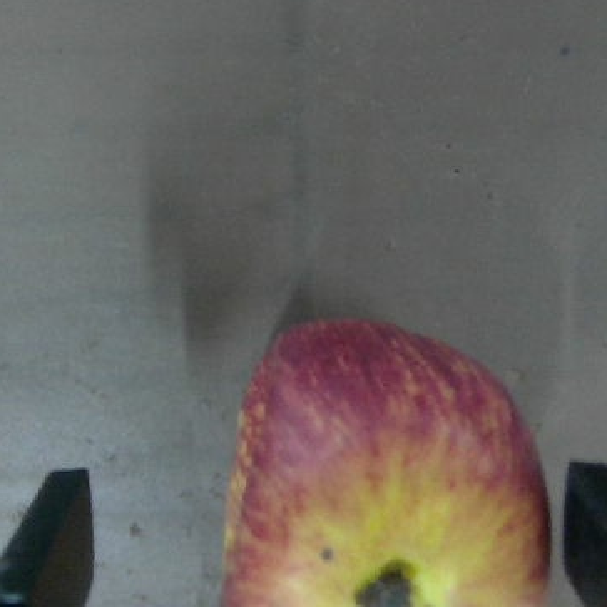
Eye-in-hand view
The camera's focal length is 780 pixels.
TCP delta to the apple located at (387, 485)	1 centimeter to the right, then 2 centimeters up, then 3 centimeters back
